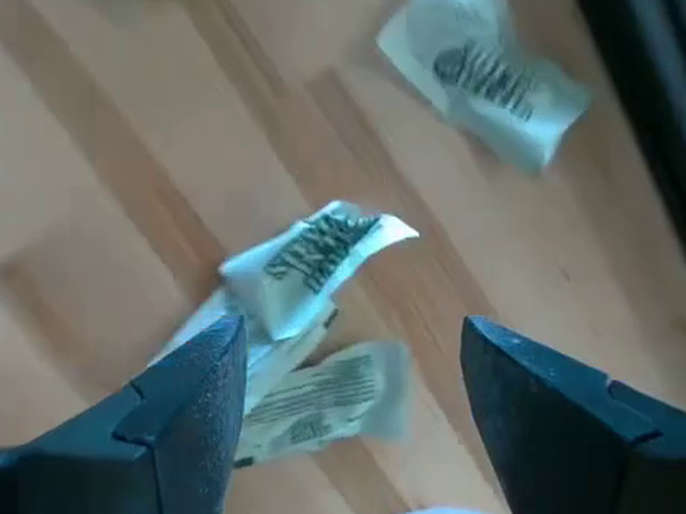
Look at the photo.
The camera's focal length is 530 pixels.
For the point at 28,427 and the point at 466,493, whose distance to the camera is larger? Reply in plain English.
I think the point at 466,493.
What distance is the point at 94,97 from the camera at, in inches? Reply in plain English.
It's roughly 5.3 inches from the lens.
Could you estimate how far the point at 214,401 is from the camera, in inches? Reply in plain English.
Its depth is about 3.2 inches.
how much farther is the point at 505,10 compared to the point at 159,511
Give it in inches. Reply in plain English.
The point at 505,10 is farther by 3.4 inches.
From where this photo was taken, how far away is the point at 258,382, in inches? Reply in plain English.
It's roughly 6.0 inches from the lens.
